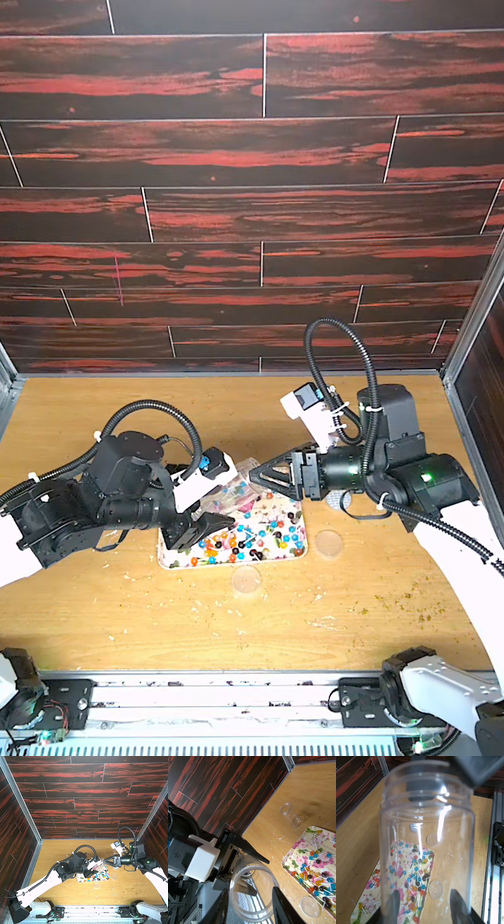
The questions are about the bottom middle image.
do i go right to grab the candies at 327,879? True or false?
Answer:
True
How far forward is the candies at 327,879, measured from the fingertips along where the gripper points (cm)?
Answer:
15.5 cm
